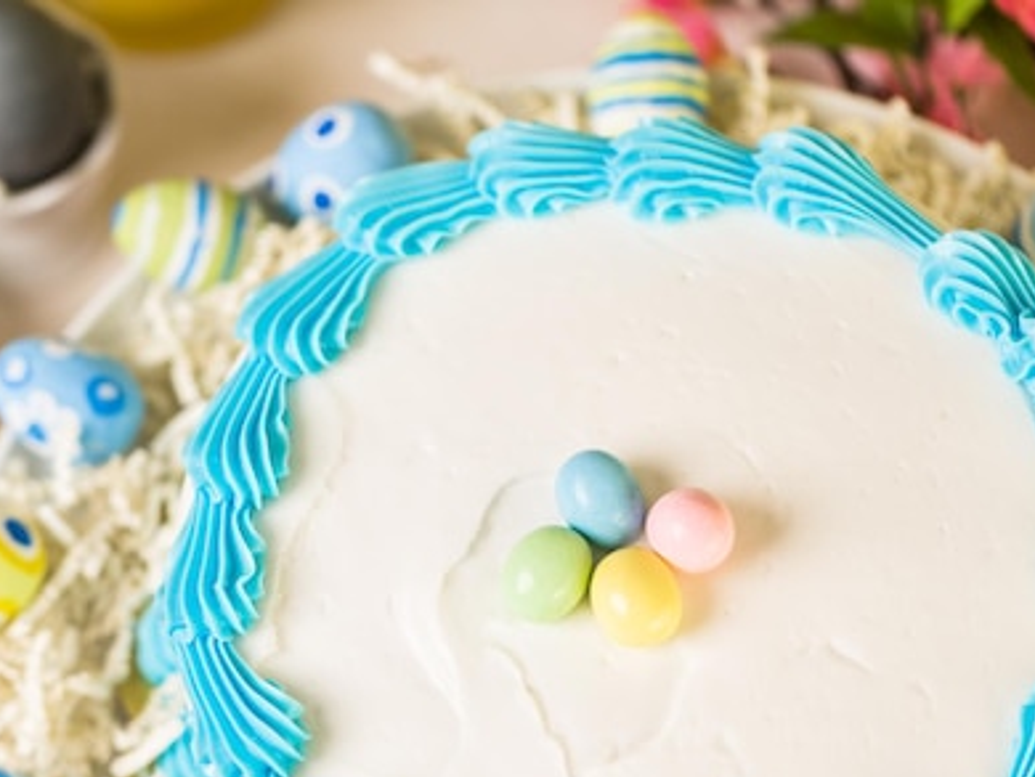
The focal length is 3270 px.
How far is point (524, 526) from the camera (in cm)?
66.7
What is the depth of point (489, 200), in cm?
70.3
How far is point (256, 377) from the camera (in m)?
0.694
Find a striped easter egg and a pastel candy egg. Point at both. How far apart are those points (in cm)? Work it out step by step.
Striped easter egg: pixel (187, 232), depth ≈ 76.3 cm
Pastel candy egg: pixel (65, 401), depth ≈ 73.9 cm
Offset across the image ≈ 4.9 cm
Depth offset = 76.3 - 73.9 = 2.4 cm
Straight-line distance = √(offset across the image² + depth offset²) = √(4.9² + 2.4²) = 5.5 cm
